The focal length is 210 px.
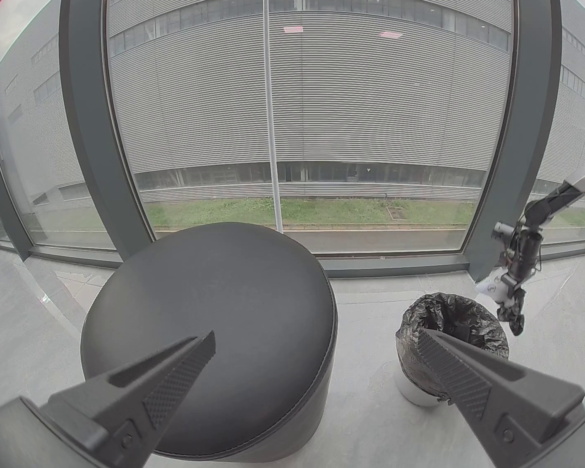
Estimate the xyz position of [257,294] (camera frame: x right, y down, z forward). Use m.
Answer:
(-0.036, 0.061, 0.212)

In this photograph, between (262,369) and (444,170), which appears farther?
(444,170)

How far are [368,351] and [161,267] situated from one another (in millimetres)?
583

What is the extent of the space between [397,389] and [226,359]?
54.7cm

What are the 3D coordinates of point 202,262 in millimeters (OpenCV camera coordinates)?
(-107, 33, 247)

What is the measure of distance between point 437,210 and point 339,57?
0.63 metres

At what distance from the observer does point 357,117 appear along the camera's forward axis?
0.56 meters

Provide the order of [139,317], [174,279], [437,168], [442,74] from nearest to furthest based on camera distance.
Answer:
[139,317] → [174,279] → [442,74] → [437,168]

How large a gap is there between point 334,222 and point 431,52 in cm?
63.9

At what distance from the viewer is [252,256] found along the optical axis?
253 mm

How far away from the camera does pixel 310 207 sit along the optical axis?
74.3 cm

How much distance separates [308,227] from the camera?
31.12 inches

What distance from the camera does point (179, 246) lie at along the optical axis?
0.27 meters

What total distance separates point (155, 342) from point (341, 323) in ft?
1.92

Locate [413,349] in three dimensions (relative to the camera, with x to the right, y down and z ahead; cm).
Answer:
(23.5, 23.4, 36.0)

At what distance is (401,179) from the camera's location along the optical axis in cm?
65.8

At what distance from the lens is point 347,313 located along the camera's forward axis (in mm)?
679

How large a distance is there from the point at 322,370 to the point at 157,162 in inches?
31.29

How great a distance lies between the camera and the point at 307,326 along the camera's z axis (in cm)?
18.7

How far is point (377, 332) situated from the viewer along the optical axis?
608mm

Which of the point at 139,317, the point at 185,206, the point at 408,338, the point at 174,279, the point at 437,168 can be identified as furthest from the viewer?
the point at 185,206

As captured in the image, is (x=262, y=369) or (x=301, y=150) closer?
(x=262, y=369)

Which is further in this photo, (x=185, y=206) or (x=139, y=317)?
(x=185, y=206)
